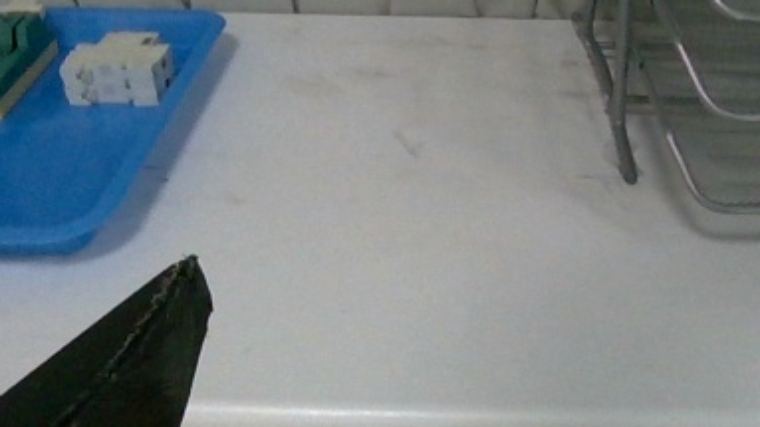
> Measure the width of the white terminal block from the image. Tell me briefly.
Around 3.4 inches across.
